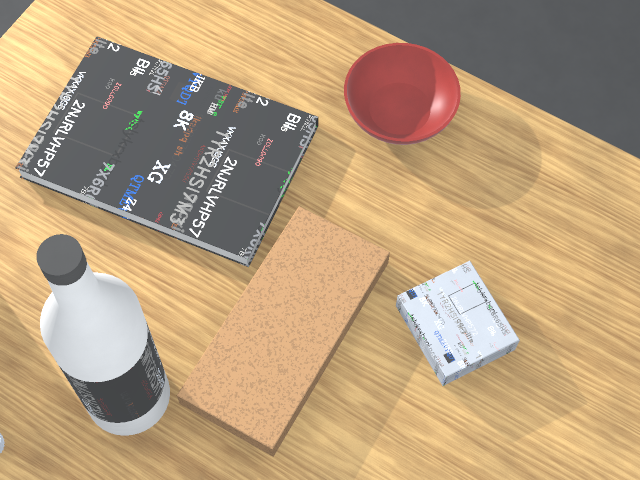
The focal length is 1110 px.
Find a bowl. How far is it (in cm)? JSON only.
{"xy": [402, 93], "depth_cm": 113.8}
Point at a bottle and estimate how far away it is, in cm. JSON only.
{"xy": [101, 341], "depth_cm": 80.5}
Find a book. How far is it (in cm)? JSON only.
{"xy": [170, 150], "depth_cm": 108.9}
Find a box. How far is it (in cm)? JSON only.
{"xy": [284, 330], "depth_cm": 100.1}
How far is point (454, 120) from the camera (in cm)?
112.9
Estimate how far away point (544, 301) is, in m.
1.044
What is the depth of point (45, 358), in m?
1.016
